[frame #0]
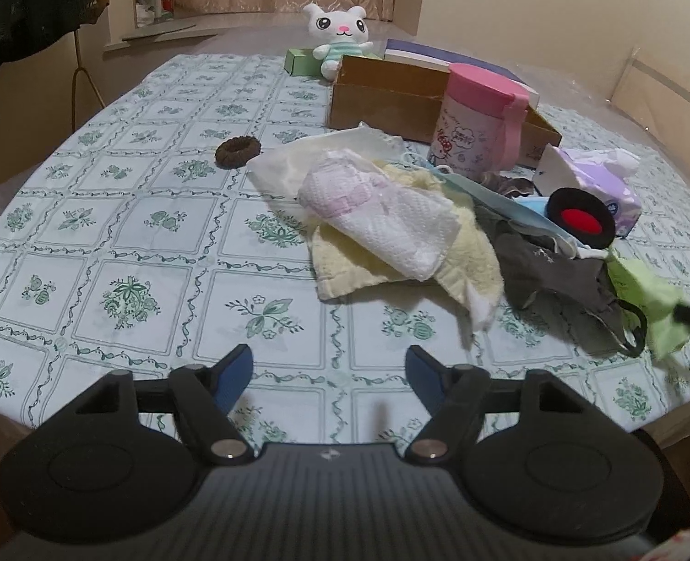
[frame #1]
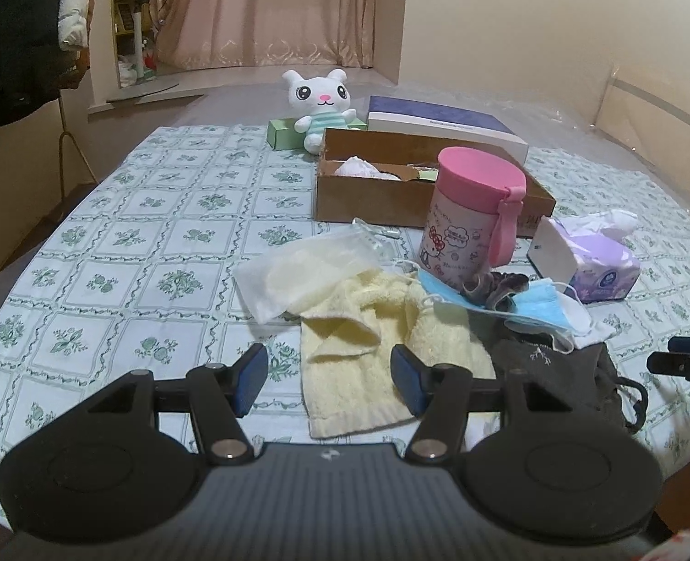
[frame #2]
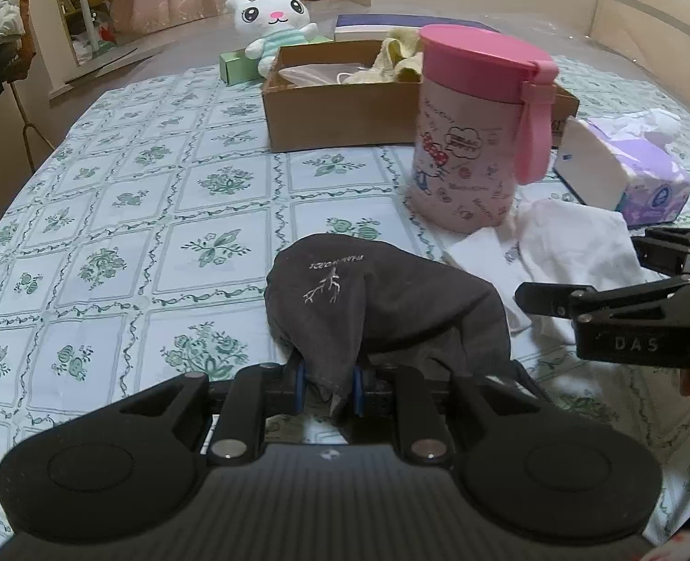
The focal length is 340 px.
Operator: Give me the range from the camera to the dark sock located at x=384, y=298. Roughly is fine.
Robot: 148 millimeters
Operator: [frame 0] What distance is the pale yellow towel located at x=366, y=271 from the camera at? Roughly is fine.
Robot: 242 millimeters
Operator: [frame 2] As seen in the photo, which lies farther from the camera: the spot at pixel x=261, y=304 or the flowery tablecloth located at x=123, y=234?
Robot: The flowery tablecloth located at x=123, y=234
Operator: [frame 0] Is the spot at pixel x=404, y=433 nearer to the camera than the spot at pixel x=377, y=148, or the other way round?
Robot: The spot at pixel x=404, y=433
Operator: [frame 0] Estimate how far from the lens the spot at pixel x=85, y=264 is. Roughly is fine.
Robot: 225 millimeters
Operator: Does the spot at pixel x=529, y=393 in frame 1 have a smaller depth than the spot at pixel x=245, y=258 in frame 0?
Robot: Yes
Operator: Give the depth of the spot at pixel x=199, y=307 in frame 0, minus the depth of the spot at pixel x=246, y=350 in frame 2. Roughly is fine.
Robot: 39 millimeters
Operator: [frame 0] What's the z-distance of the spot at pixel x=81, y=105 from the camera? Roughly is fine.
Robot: 1110 millimeters
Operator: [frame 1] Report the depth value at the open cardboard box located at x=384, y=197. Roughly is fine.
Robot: 410 millimeters
